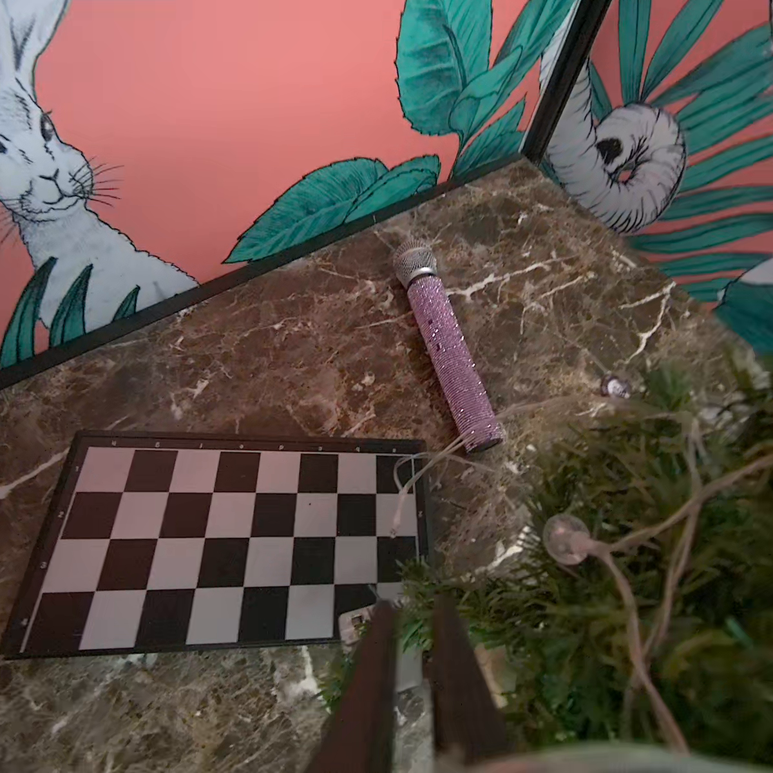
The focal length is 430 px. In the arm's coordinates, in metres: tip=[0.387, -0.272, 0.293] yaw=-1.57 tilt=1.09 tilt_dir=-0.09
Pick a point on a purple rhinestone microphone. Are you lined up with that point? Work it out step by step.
Purple rhinestone microphone: at (481, 430)
Where the gripper would land, going straight down: (348, 676)
Error right in the image ≈ 0.106 m
Error up in the image ≈ 0.179 m
Image right, in the arm's axes = (cos(yaw), sin(yaw)) = (cos(-1.57), sin(-1.57)) = (0.001, -1.000)
Image up, in the arm's axes = (-sin(yaw), cos(yaw)) = (1.000, 0.001)
Move = error right * image right + error up * image up = 0.106 * (0.001, -1.000) + 0.179 * (1.000, 0.001) = (0.179, -0.106) m
Target = tip + move = (0.387, -0.272) + (0.179, -0.106) = (0.566, -0.378) m
Length of the move = sqrt(0.179^2 + (-0.106)^2) = 0.208 m
Lined up (within 0.02 m)? 0.208 >= 0.02, so no
